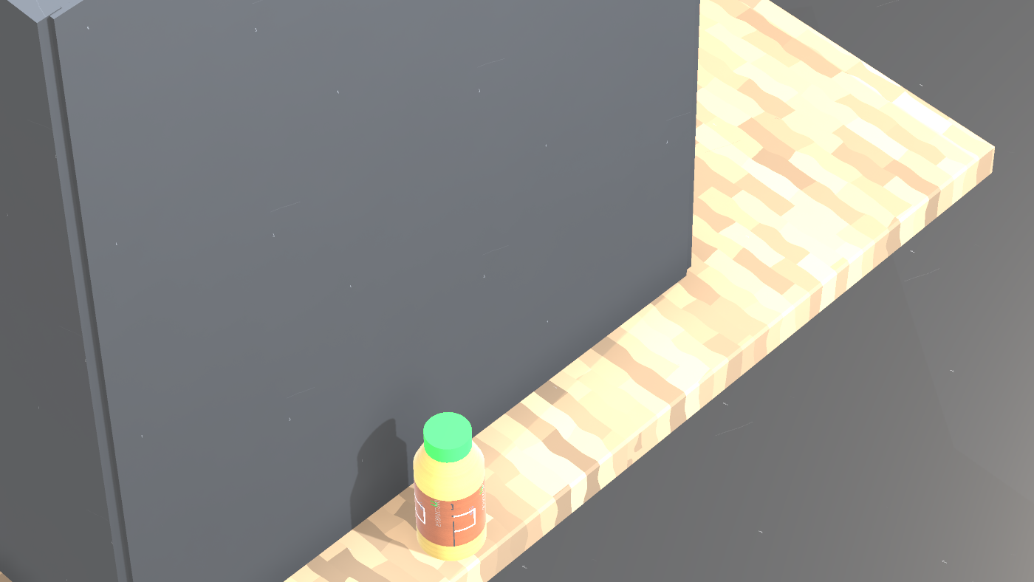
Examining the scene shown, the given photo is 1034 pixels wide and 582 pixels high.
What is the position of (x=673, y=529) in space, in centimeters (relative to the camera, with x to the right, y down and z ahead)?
(13.9, 21.2, 341.3)

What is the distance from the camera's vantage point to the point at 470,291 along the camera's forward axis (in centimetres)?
240.0

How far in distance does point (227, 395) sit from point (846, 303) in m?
1.413

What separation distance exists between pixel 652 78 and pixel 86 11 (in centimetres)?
54.8

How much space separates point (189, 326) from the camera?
2.192 m

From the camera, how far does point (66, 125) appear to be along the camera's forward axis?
2009 mm

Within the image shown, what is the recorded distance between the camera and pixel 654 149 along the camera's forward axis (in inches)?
97.29

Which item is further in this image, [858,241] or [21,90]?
[858,241]

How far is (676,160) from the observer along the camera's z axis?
2501mm

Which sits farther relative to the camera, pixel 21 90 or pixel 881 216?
pixel 881 216

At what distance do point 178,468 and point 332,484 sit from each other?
165mm

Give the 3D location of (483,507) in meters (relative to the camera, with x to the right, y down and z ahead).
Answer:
(-0.021, 0.136, 2.420)

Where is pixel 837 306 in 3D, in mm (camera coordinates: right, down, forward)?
(299, 14, 3587)

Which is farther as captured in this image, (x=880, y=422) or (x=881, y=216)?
(x=880, y=422)

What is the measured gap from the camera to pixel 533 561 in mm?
3391

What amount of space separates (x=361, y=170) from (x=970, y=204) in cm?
152.9

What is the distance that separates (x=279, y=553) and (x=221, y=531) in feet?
0.246

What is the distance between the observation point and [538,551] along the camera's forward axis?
3.398m

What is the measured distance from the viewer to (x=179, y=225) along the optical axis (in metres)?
2.130

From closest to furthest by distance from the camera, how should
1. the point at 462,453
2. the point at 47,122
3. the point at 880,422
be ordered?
the point at 47,122, the point at 462,453, the point at 880,422

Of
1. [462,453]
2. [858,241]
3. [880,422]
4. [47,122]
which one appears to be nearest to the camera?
[47,122]

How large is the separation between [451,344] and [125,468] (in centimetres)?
27.7

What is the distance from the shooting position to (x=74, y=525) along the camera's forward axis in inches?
90.35
